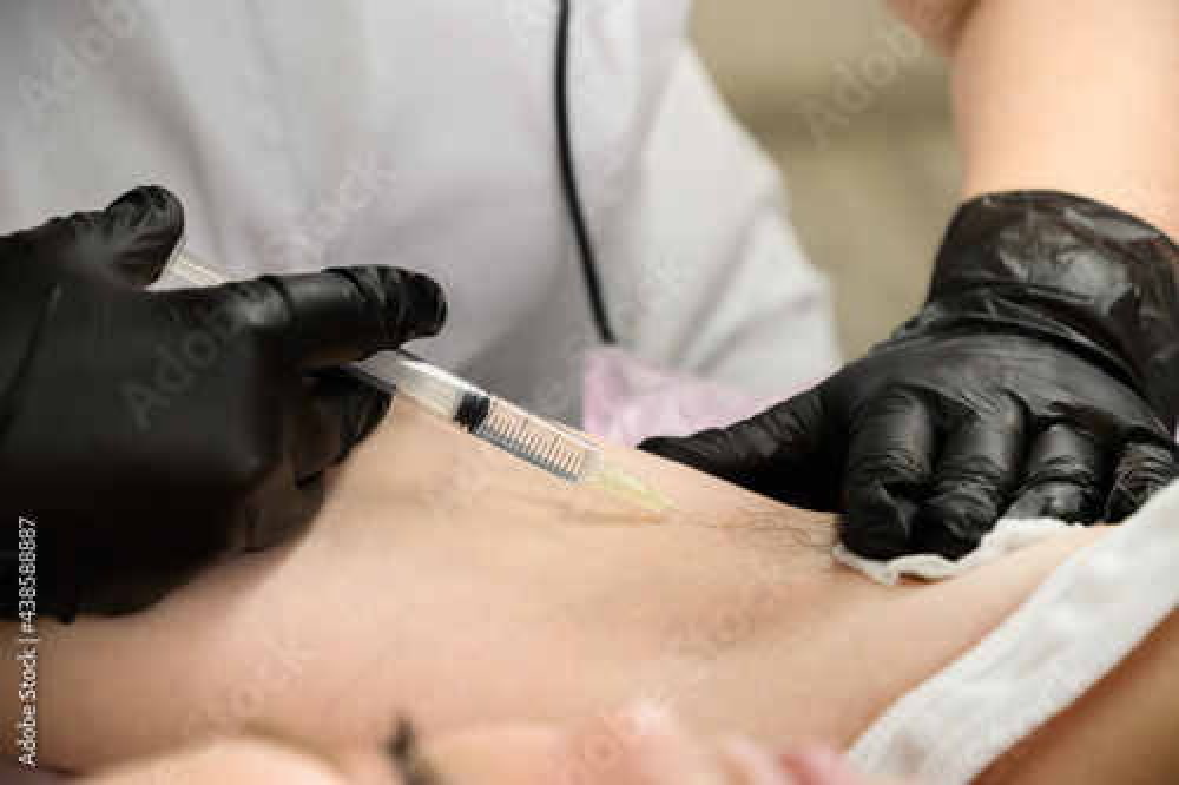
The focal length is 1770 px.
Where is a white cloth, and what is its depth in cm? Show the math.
Pixel: (970, 562)
Edge pixels: (835, 559), (1081, 526)
Size in the image = √((1081 - 835)² + (559 - 526)²) = 248 px
True size ≈ 6.5 cm
Depth = focal length · true size / size in the image = 1770 · 6.5 / 248 = 46.4 cm
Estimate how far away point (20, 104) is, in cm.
54.4
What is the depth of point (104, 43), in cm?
54.4
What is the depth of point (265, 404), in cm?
44.3
